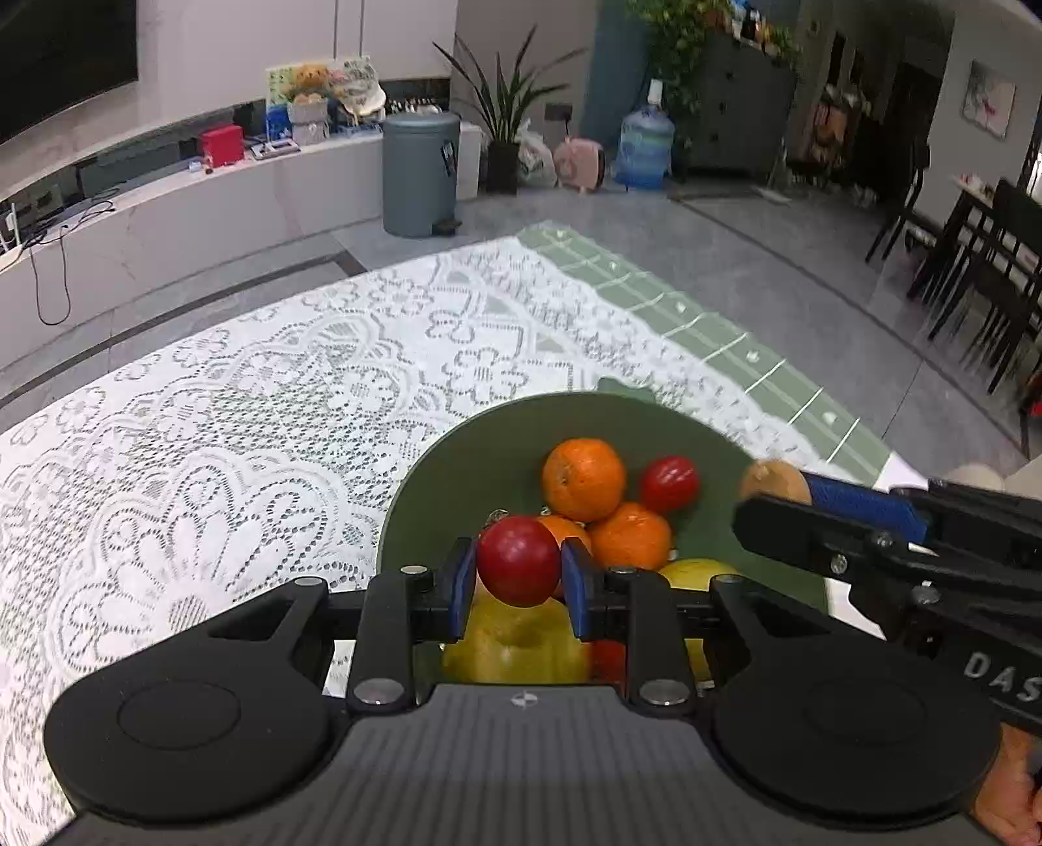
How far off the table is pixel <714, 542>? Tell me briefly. It's 3.4 cm up.
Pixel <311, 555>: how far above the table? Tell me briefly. Its height is 0.0 cm.
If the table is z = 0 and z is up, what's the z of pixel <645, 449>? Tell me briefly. Its height is 5.8 cm.
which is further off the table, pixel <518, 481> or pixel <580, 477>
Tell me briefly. Pixel <580, 477> is higher.
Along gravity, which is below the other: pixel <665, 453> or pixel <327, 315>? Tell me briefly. It's pixel <327, 315>.
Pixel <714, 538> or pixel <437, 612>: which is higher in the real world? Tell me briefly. It's pixel <437, 612>.
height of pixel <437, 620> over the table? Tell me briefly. Its height is 14.3 cm.
